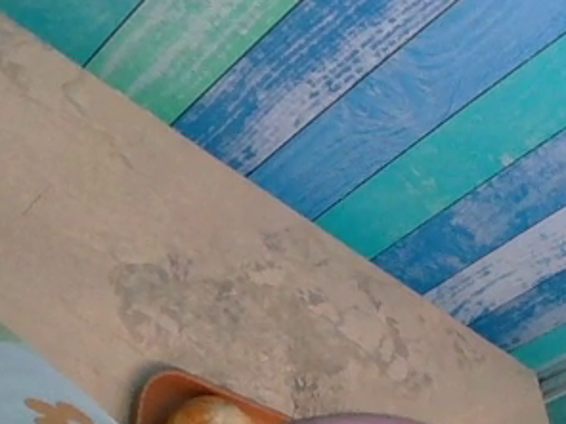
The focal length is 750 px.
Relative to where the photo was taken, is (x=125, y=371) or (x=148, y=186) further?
(x=148, y=186)

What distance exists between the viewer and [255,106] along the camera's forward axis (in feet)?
2.297

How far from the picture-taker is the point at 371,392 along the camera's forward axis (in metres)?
0.687

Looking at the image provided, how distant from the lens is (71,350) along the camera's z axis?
47.4cm

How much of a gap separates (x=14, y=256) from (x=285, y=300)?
257mm

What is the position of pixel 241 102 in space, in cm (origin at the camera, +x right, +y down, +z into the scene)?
(-3.7, -10.1, 69.6)

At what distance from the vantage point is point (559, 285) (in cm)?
89.4

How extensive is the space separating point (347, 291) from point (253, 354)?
18.1cm

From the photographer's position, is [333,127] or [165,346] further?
[333,127]

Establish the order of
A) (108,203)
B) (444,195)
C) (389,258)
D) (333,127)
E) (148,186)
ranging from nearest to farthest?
(108,203) < (148,186) < (333,127) < (444,195) < (389,258)

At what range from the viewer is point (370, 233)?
821 millimetres

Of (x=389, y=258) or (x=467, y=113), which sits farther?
(x=389, y=258)

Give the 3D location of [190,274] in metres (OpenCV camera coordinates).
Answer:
(-0.073, 0.050, 0.594)

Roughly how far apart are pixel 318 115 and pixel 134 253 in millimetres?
239

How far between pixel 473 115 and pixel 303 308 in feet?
0.811

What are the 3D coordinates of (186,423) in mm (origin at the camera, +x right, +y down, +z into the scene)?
(-59, 130, 459)

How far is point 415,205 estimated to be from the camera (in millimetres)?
793

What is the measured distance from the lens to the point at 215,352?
56.6 cm

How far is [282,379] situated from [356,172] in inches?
9.72

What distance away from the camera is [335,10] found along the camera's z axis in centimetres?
63.4

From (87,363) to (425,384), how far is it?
1.323 feet

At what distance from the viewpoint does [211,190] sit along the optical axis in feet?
2.222

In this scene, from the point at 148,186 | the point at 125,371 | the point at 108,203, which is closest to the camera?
the point at 125,371
